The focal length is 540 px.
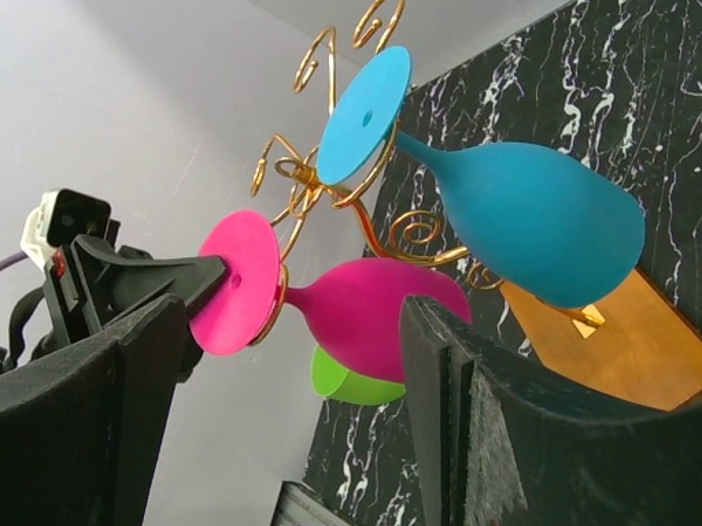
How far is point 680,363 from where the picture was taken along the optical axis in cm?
41.8

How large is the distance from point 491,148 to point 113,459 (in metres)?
0.248

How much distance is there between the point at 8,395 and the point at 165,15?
0.876 m

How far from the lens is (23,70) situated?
2.326 feet

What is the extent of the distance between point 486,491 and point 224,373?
791mm

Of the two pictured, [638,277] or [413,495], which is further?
[413,495]

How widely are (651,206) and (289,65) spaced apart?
24.89 inches

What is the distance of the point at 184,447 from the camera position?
0.794 metres

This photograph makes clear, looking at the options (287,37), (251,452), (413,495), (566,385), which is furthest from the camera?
(287,37)

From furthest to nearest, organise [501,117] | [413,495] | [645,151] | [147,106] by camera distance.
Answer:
[147,106] > [501,117] > [413,495] > [645,151]

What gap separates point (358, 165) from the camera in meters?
0.238

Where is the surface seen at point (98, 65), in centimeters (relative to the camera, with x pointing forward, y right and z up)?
(75.8, -37.1, 29.1)

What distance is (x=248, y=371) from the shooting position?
0.849m

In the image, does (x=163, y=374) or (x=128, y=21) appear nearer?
(x=163, y=374)

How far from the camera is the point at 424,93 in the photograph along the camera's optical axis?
37.28 inches

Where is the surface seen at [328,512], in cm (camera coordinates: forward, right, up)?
(75.1, -3.2, -34.4)

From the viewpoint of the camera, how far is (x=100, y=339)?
0.104 meters

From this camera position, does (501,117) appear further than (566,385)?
Yes

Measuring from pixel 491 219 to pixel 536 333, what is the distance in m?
0.292

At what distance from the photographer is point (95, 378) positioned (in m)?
0.085

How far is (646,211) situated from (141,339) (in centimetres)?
51.3

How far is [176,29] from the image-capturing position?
81.9 cm

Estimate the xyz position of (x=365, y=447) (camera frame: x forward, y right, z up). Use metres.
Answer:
(0.739, 0.019, -0.249)
